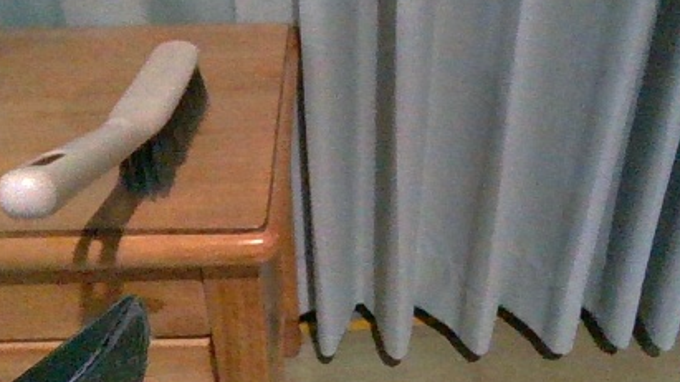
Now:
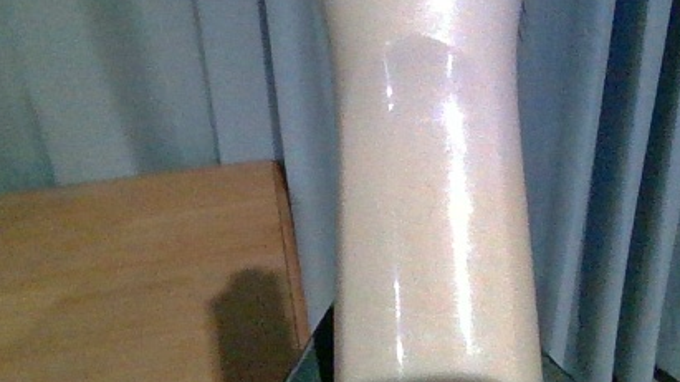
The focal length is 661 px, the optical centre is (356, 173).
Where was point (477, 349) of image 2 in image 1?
moved
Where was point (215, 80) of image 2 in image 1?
out of view
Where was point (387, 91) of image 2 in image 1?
out of view
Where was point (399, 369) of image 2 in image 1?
out of view
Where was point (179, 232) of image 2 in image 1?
hidden
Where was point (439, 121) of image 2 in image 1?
out of view
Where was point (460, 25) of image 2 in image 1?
out of view
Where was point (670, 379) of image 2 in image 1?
out of view
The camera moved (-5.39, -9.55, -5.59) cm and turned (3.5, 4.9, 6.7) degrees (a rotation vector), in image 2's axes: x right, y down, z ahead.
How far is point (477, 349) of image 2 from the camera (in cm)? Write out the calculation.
In image 1: it moved, so can't triangulate
Depth by eye ≈ 6.8 cm
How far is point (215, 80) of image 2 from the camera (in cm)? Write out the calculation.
In image 1: out of view, so can't triangulate
Depth by eye ≈ 73.3 cm
